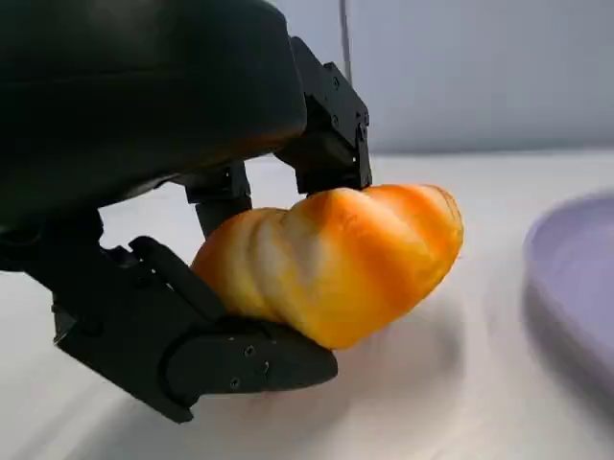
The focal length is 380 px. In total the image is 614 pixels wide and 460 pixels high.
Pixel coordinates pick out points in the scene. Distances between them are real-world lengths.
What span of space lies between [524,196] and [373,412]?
0.782 feet

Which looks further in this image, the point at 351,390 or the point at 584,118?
the point at 584,118

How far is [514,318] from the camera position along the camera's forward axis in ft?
0.588

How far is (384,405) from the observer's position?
0.146 m

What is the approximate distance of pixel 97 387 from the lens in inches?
7.04

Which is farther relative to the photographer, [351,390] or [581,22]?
[581,22]

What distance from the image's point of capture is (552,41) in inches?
13.34

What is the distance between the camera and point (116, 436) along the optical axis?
152 millimetres

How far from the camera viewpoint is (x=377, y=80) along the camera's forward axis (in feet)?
1.379

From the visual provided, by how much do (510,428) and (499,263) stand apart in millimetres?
115

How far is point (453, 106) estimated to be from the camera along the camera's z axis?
0.402 meters

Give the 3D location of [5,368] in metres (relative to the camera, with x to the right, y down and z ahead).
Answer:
(-0.166, 0.074, 0.202)

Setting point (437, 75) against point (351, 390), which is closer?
point (351, 390)

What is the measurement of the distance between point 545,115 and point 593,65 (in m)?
0.053

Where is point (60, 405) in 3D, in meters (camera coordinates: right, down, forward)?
(-0.116, 0.081, 0.172)

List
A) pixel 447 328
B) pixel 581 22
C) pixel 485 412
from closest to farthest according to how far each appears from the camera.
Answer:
pixel 485 412
pixel 447 328
pixel 581 22

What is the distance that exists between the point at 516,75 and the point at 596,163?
0.364 ft

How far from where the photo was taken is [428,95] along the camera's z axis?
40.6cm

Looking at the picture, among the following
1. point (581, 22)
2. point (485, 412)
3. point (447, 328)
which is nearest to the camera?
point (485, 412)

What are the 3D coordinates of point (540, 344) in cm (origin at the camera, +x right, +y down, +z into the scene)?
(9.9, 4.9, 16.2)

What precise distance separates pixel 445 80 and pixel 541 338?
1.011ft

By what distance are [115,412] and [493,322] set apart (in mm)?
177

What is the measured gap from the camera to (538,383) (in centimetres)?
14.4
